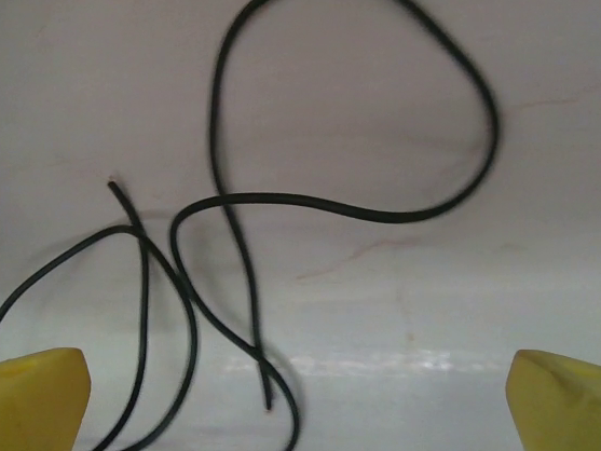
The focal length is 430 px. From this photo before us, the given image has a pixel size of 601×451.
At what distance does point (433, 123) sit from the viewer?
13.3 cm

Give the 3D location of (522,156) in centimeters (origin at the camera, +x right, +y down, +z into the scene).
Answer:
(6.7, -2.1, 12.9)

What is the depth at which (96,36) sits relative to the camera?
156 mm

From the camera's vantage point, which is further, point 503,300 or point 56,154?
point 56,154

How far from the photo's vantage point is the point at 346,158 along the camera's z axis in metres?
0.142

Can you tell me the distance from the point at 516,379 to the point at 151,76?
148 millimetres

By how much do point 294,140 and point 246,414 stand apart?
0.366 ft

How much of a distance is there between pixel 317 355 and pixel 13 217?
0.475 feet

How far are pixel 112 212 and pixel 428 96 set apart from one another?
0.127 meters

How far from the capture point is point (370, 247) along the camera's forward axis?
0.479ft

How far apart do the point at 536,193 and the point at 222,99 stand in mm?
107

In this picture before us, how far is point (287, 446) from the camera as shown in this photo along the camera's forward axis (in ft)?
0.555

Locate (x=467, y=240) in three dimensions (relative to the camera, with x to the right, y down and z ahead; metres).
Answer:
(0.054, 0.005, 0.138)

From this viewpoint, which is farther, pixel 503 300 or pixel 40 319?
pixel 40 319

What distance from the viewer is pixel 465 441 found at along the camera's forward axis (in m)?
0.152

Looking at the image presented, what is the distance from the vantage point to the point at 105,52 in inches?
6.14

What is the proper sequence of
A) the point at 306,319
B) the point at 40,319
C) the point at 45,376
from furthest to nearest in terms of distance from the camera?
the point at 40,319 → the point at 306,319 → the point at 45,376

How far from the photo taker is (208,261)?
0.535ft

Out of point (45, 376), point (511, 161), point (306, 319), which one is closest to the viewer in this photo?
point (45, 376)

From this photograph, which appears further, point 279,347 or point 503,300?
point 279,347

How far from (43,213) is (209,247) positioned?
0.079m

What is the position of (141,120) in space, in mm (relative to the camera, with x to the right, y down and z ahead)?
(-60, -40, 158)

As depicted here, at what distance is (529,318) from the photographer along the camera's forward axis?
138mm
